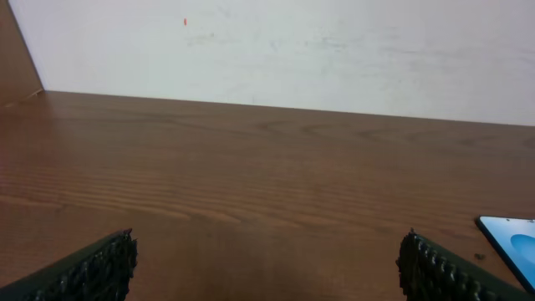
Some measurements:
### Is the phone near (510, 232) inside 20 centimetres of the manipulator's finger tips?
No.

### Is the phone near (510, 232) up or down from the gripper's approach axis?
Down.

